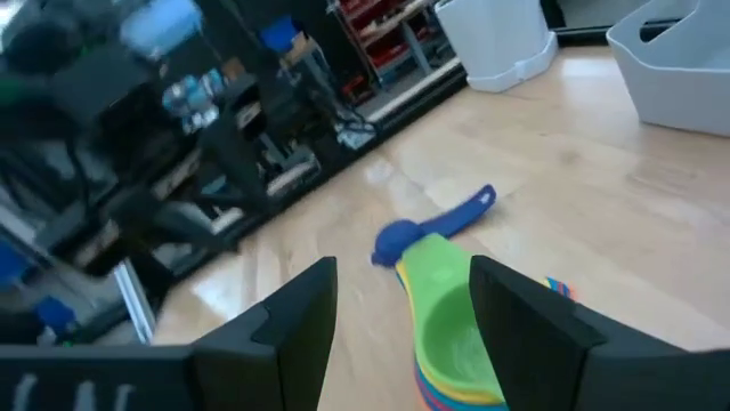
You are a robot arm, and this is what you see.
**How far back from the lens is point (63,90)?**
Close to 204 millimeters.

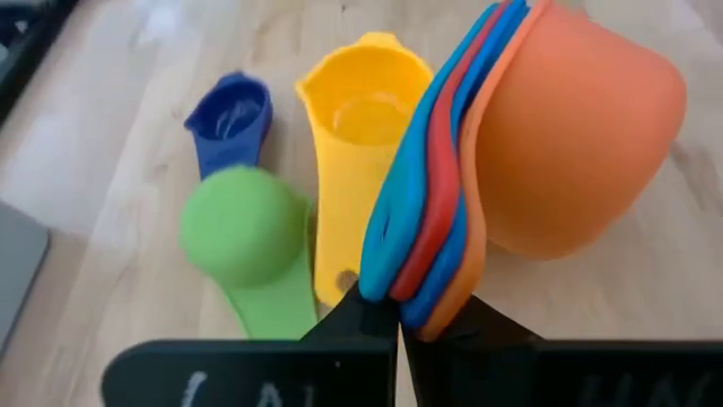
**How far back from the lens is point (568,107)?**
Close to 92 millimeters.

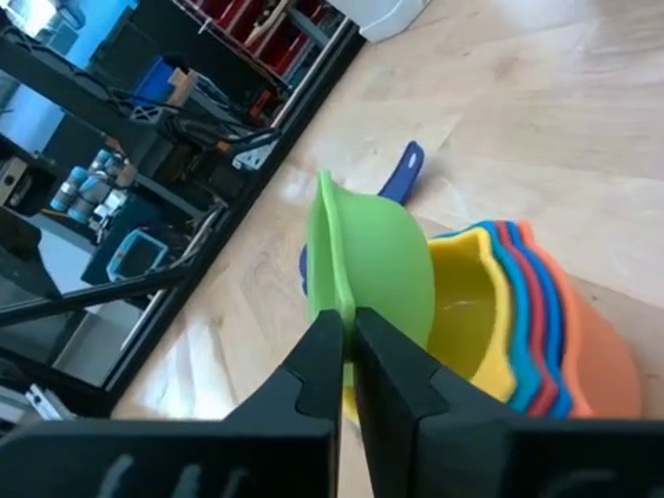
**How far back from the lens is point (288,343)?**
Close to 327 millimeters.

